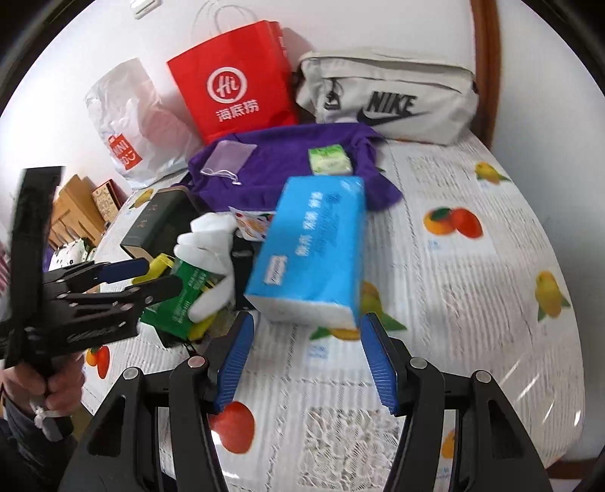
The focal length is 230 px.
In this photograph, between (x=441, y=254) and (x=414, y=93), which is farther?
(x=414, y=93)

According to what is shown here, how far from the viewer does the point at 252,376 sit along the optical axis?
19.4cm

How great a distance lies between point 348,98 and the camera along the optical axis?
0.35 meters

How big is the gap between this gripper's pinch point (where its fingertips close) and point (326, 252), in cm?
7.4

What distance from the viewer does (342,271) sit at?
0.18 meters

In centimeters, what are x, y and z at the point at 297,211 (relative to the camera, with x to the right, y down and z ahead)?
(-1.0, -4.5, 22.5)

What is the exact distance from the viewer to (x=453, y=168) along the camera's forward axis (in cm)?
31.4

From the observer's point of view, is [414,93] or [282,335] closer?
[282,335]

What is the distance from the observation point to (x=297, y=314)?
0.642ft

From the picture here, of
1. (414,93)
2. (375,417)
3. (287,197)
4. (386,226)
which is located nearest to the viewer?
(375,417)

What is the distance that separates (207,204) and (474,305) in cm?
38.6

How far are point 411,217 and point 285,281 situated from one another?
184mm

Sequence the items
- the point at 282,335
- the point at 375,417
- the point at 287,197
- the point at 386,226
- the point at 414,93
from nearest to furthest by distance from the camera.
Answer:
the point at 375,417 → the point at 282,335 → the point at 287,197 → the point at 386,226 → the point at 414,93

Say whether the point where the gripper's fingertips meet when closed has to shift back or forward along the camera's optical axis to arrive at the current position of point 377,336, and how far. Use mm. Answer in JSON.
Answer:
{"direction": "back", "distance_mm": 35}

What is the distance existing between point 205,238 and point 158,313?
0.09 metres

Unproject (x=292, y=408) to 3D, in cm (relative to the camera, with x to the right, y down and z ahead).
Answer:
(-1.3, 13.1, 17.1)

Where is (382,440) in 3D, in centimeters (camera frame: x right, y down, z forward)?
(6.1, 14.8, 13.9)

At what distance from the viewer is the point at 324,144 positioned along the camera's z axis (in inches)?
15.57

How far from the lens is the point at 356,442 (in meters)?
0.14

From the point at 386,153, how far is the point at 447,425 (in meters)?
0.40

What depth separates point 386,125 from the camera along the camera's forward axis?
1.193 ft

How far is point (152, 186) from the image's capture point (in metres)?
0.49

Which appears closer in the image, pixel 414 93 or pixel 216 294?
pixel 216 294

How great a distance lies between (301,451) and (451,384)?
0.501 ft

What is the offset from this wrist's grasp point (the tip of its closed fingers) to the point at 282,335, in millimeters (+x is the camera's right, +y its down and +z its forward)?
(-25, 39, 84)

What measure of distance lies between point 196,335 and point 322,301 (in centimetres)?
13.4

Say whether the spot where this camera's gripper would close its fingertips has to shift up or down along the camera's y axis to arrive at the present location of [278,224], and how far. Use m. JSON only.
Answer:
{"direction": "up", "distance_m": 0.068}
